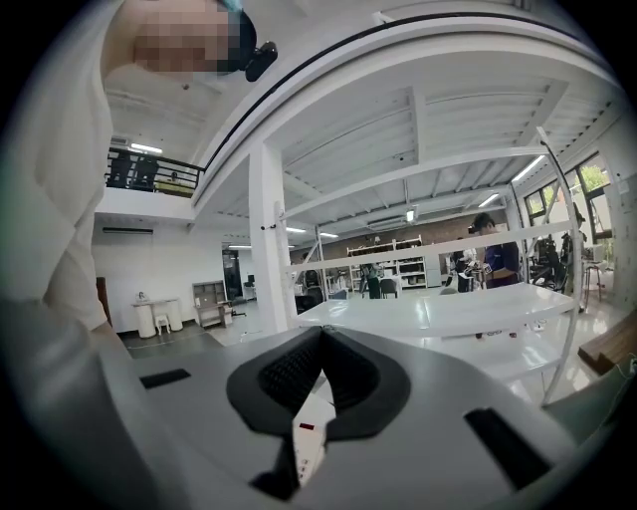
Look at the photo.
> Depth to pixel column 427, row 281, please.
472 centimeters
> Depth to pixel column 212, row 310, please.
348 centimeters
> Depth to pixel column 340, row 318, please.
105 centimeters
